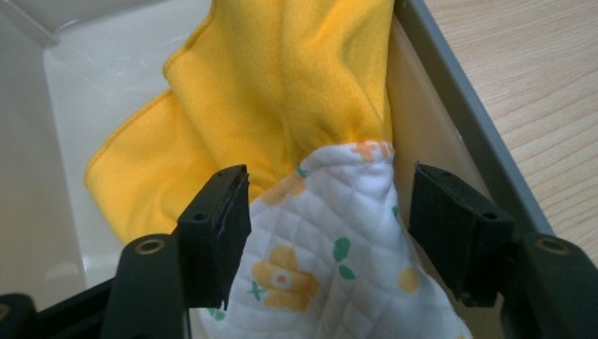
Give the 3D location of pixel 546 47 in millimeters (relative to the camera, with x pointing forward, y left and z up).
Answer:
(207, -168, 83)

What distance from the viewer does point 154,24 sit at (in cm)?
20.4

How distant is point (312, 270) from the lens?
0.381 ft

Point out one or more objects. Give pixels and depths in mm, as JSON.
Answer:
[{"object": "yellow cloth", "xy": [282, 85], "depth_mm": 95}, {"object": "white quilted cloth", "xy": [332, 260], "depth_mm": 104}]

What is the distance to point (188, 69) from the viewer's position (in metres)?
0.135

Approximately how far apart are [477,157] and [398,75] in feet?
0.152

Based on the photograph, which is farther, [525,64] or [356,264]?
[525,64]

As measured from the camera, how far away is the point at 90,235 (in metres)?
0.172

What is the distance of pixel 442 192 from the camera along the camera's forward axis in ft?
0.260

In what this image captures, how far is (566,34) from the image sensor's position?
210 millimetres

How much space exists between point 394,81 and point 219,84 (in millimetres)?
75

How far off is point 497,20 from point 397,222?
203mm

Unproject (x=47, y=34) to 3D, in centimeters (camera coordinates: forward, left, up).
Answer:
(19.2, 15.9, 8.5)

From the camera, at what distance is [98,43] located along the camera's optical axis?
0.656ft

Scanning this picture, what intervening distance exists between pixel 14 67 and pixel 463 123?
9.07 inches

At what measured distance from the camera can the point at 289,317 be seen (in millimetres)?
129

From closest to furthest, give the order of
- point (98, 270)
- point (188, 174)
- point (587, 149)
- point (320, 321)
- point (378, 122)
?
point (378, 122), point (320, 321), point (188, 174), point (98, 270), point (587, 149)

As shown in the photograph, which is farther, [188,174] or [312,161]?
[188,174]
